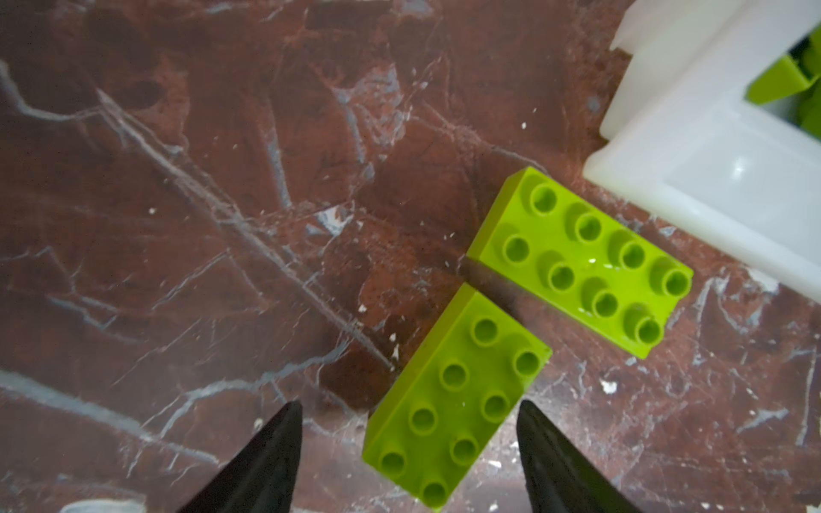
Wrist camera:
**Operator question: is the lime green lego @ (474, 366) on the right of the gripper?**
Yes.

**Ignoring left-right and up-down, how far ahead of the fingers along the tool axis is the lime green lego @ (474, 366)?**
About 5 mm.

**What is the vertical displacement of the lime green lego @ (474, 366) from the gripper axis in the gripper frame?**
17 mm up.

